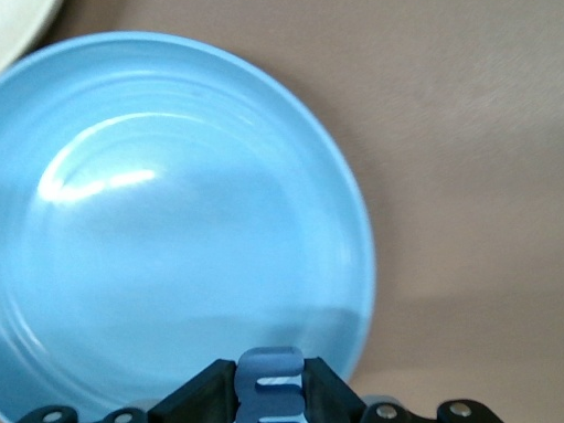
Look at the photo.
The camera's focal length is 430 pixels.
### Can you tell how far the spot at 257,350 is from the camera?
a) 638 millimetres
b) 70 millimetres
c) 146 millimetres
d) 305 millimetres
c

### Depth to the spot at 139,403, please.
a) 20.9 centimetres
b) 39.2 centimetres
a

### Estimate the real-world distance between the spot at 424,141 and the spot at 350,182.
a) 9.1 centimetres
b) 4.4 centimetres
b

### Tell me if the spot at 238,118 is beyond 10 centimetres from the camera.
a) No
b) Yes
b

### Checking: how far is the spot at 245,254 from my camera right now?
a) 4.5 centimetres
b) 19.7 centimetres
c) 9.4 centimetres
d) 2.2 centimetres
b

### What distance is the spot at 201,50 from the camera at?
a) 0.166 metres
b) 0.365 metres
a

